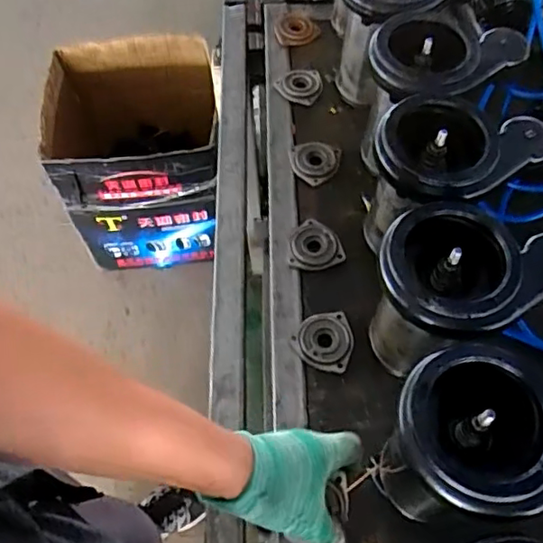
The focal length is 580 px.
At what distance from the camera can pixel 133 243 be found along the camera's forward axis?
1.456 metres

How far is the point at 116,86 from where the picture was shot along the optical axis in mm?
1499

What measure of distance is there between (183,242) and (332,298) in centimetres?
86.4

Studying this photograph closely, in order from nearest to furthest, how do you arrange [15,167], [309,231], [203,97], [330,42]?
1. [309,231]
2. [330,42]
3. [203,97]
4. [15,167]

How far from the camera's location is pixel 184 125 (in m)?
1.603

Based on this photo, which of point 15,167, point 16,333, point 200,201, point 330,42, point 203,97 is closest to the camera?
point 16,333

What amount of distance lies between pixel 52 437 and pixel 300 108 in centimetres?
57.3

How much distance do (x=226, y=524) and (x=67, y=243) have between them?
1314 mm

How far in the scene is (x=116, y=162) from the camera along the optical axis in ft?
3.933

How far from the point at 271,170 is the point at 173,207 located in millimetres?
612

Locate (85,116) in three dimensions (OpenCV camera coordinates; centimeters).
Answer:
(-50.4, -42.0, 156.8)

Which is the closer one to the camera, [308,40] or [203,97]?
[308,40]

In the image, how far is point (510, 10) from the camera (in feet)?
2.666

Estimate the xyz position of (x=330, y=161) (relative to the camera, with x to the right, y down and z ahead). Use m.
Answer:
(0.078, -0.146, 0.757)

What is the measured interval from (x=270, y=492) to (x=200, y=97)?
1.271 meters

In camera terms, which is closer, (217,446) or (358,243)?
(217,446)

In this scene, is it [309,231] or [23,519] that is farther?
[309,231]

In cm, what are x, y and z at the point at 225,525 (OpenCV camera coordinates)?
(-4.3, 23.6, 54.6)

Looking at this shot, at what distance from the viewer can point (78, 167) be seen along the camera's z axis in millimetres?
1196

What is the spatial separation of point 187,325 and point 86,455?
3.919 ft

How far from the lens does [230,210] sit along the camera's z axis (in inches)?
27.96

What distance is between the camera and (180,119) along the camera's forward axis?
1588mm

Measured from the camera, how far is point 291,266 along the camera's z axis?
2.226 ft
